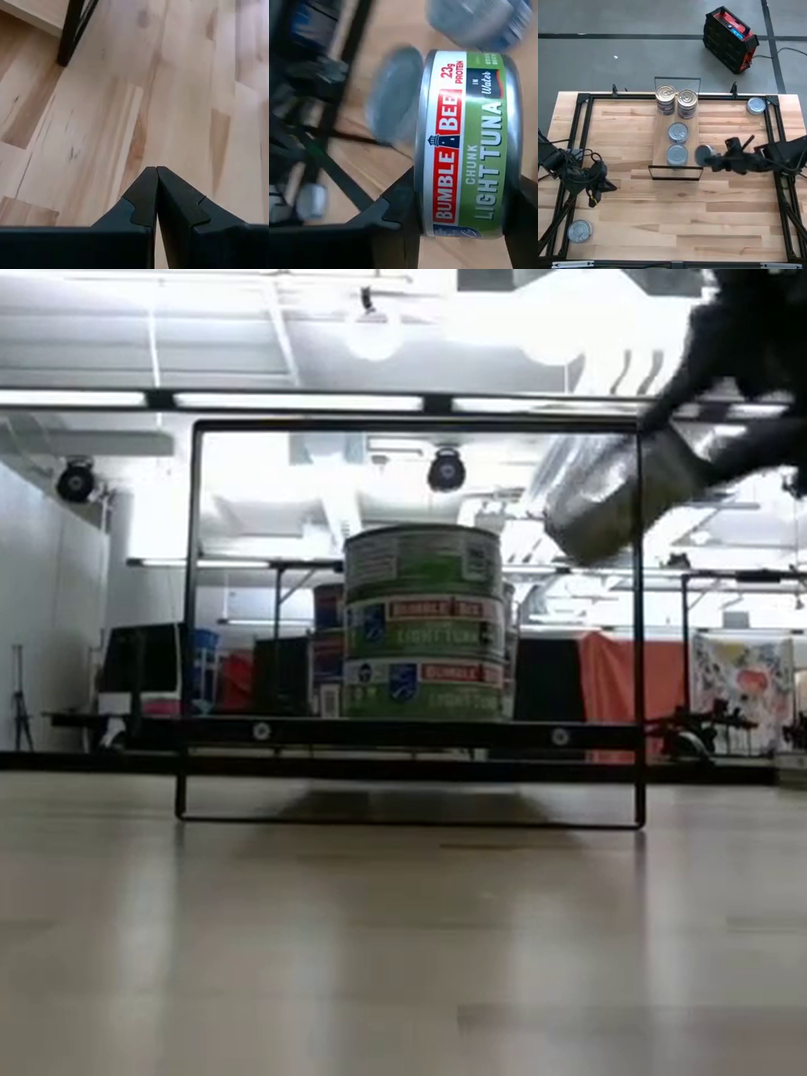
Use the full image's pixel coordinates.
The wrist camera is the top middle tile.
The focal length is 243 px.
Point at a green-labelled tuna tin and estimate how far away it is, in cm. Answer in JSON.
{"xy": [469, 142], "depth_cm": 7.6}
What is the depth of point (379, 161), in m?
0.449
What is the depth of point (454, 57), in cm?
8.8
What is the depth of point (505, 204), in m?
0.080
